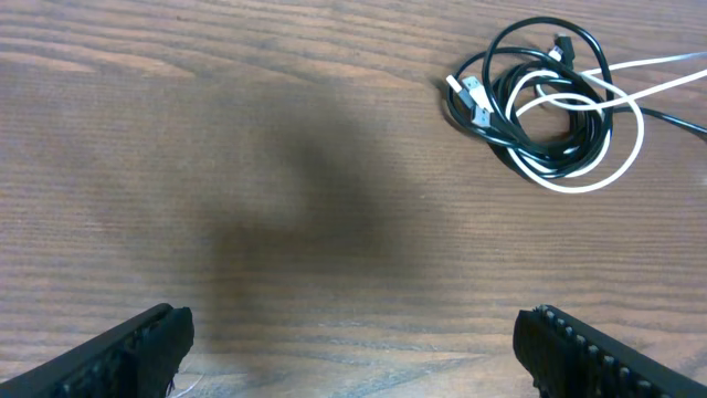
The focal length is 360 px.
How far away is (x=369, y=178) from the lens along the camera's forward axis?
9.15 inches

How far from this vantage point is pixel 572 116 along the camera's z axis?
272 mm

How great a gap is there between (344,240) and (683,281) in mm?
235

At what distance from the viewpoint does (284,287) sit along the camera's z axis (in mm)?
203

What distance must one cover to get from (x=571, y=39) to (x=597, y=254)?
186mm

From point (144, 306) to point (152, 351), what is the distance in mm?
128

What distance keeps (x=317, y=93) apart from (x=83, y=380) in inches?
8.39

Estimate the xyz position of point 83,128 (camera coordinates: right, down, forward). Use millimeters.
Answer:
(-165, -43, 214)

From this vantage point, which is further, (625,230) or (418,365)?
(625,230)

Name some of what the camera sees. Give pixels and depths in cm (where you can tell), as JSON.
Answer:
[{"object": "small black plug", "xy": [563, 48], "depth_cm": 29.2}, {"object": "white cable", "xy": [584, 188]}]

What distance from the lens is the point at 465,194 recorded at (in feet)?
0.79

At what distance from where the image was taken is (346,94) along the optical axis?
0.25 meters

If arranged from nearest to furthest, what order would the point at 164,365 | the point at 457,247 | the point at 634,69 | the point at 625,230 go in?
the point at 164,365 → the point at 457,247 → the point at 625,230 → the point at 634,69

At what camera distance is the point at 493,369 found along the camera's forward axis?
206 mm

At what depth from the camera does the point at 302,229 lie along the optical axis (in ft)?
0.71

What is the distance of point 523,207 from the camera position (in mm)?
243

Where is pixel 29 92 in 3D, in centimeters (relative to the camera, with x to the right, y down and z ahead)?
(-19.9, -6.5, 21.6)

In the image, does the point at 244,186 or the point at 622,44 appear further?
the point at 622,44
